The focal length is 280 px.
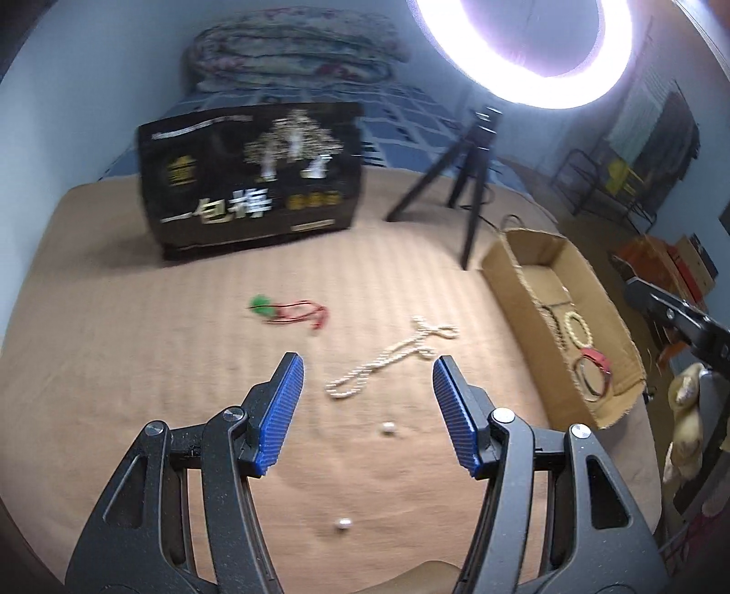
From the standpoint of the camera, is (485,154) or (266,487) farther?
(485,154)

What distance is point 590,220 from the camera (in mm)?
1470

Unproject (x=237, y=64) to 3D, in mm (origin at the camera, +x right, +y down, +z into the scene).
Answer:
(-415, -724, 622)

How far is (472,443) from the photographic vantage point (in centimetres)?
6.6

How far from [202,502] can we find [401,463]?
0.162 m

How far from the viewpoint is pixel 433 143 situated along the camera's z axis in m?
0.637

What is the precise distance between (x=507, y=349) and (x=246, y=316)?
27.3cm

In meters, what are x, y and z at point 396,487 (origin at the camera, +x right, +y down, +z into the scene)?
(0.024, 0.155, 0.179)

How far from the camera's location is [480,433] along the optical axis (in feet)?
0.222

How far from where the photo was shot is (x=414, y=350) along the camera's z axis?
0.845 feet

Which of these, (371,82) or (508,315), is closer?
(508,315)

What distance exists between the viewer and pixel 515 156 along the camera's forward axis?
5.442 ft

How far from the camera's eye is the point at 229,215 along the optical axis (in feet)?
0.814

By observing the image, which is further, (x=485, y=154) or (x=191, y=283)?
(x=485, y=154)

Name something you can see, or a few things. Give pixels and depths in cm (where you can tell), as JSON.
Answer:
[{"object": "cream bead bracelet", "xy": [578, 330]}, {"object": "white pearl necklace", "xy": [388, 361]}, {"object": "black printed bag", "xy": [251, 178], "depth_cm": 24.3}, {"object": "green bead", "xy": [262, 306], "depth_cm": 25.3}]

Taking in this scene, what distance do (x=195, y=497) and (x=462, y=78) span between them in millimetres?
1847

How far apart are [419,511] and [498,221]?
0.439m

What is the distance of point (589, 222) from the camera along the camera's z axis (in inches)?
57.06
